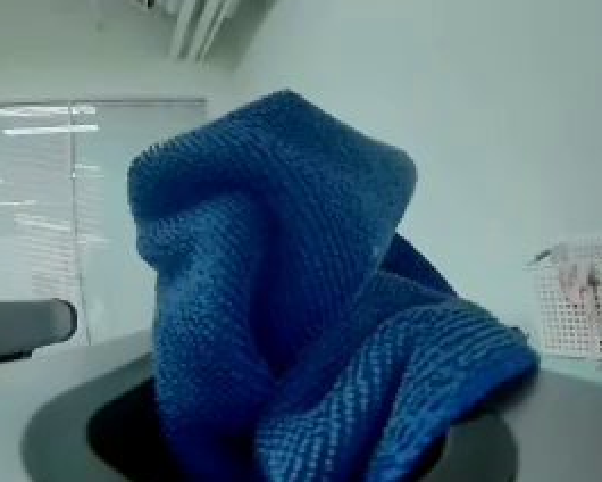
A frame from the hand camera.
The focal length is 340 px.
Camera-wise, the point at (116, 37) or the blue cloth near (280, 346), which is closer? The blue cloth near (280, 346).
The point at (128, 96): more than 400 cm from the lens or not? No.
Is the point at (500, 162) nearer the camera than the point at (462, 239) is? Yes.
Depth estimate for the point at (173, 237), please. Roughly is fine. 7 cm.
